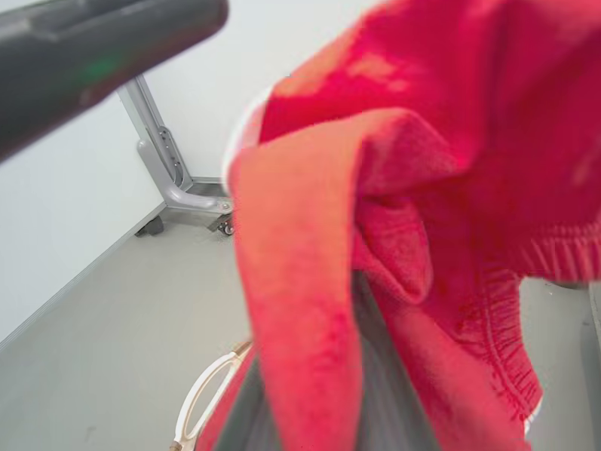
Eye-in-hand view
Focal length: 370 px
The surface at (65, 66) lies at a distance from the surface at (148, 439) of about 650mm.
From where the picture was taken, the surface at (65, 66) is about 65mm away.
Between the surface at (220, 345) and the surface at (143, 7), the more distant from the lens is the surface at (220, 345).
